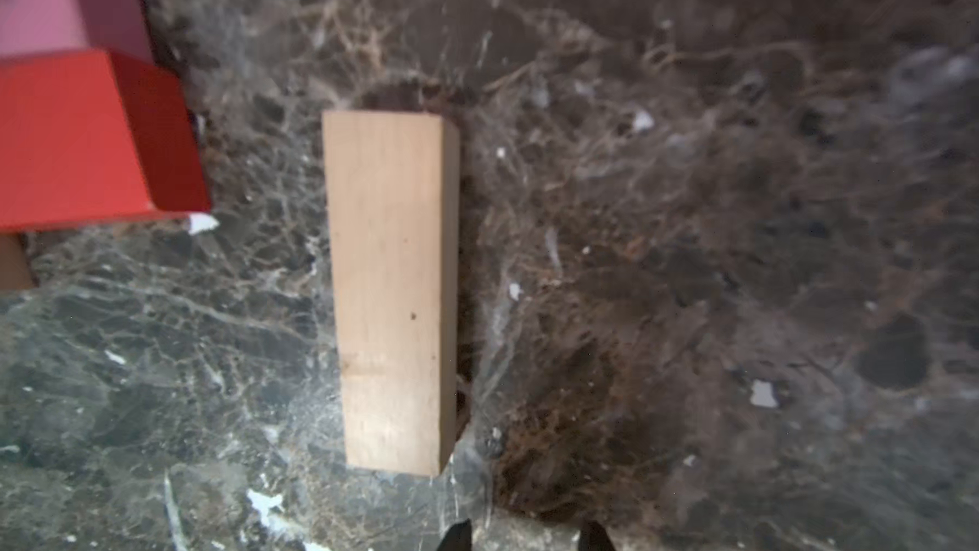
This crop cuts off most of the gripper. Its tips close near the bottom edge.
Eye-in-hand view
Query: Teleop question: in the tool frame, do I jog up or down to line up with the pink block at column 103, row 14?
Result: up
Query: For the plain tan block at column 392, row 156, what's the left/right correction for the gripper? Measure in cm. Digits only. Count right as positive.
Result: -2.6
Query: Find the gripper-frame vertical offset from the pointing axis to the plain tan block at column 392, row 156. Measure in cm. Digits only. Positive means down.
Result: -8.4
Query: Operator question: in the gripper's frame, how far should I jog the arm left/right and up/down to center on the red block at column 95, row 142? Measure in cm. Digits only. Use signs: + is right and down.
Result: [-9.0, -8.6]
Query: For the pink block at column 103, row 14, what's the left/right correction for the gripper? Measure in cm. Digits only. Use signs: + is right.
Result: -8.7
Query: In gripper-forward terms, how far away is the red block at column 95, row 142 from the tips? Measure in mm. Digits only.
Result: 22
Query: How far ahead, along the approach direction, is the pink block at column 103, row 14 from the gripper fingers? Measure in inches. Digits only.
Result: 1.2
